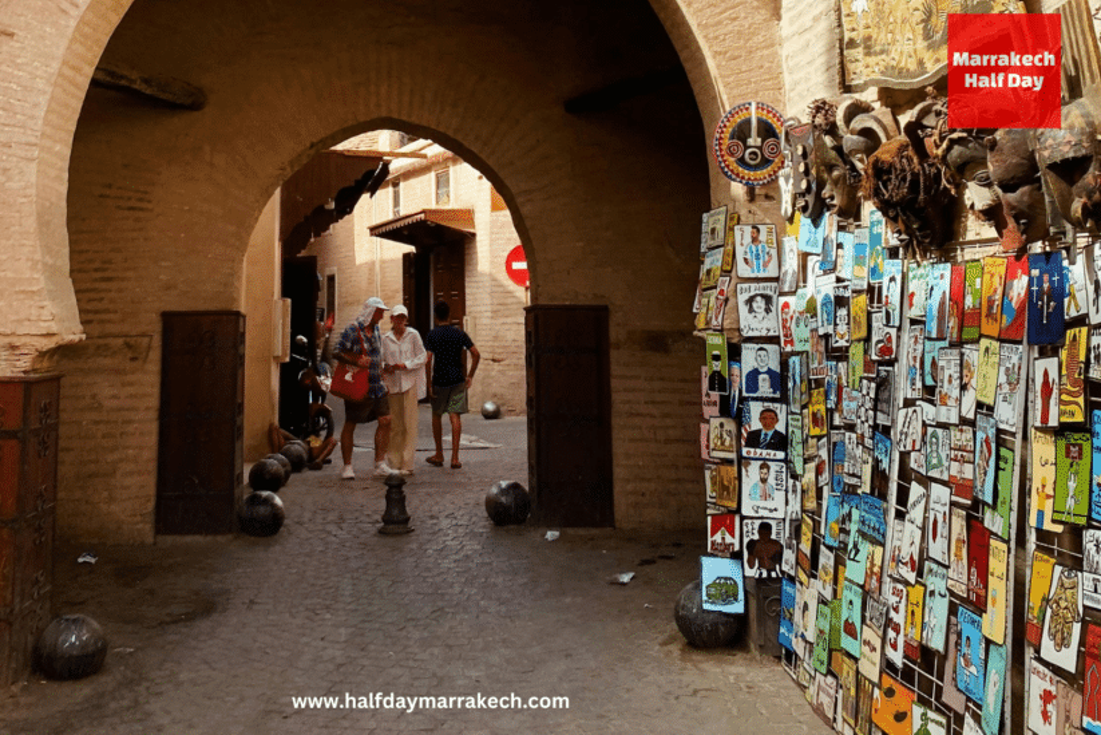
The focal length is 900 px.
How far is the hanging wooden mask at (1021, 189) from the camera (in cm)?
260.2
